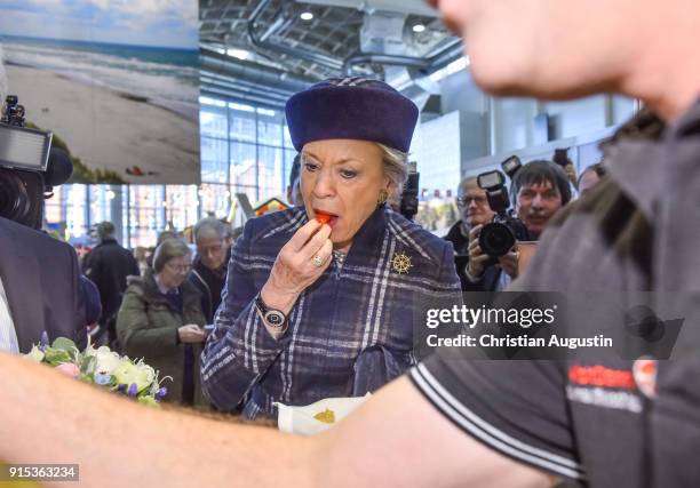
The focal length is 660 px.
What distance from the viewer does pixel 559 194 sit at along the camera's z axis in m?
2.46

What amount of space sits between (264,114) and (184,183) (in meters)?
15.1

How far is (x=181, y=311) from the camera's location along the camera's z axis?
370 centimetres

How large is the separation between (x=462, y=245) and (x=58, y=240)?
6.51 feet

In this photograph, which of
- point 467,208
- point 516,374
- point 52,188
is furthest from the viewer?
point 467,208

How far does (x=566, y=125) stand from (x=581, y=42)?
11.3 m

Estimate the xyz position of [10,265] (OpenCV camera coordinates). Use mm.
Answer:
(-734, 47, 1438)

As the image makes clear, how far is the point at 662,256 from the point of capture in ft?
1.39

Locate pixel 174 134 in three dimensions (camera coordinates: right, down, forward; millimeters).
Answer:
(-883, -552, 3342)

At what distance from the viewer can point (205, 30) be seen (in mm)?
13234

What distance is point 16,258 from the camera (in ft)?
4.78

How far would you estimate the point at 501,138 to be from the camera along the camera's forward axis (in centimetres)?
1266

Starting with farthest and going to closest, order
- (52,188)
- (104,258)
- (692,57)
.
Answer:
(104,258) > (52,188) > (692,57)

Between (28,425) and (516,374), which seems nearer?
(516,374)

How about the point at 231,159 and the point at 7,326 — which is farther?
the point at 231,159

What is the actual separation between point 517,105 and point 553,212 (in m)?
10.5

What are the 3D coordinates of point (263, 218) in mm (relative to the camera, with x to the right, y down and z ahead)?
(-206, -60, 1587)

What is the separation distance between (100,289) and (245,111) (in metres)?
13.4

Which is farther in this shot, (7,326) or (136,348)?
(136,348)

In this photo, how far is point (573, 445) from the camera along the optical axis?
0.54 m

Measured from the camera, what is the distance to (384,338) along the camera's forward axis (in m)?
1.44

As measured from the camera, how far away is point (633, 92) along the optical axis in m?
0.47

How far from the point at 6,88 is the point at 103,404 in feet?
3.53
